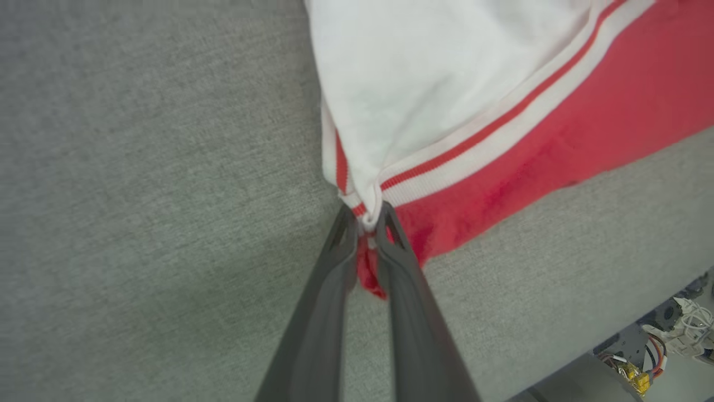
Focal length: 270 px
Question: Distance of point (290, 90) from the lens in millimetres? No need to be exact. Number only.
Answer: 96

Question: What's the range from the camera to the white sleeve at (424, 72) in millimetres? No need to be exact. Number only.
Answer: 93

Question: how far away is point (387, 250) from the camera in this shot
Measure in millimetres. No need to be exact. Number only.
Answer: 78

Question: What's the range from the camera to point (78, 293) in millimetres? No need to be exact. Number only.
Answer: 95

Question: Estimate how far from the lens point (334, 96) is. Measure in millimetres. No need to be exact. Number only.
Answer: 92

Question: I want to know how far point (535, 149) is from the camera. Measure in millimetres. No need to be exact. Number only.
Answer: 113

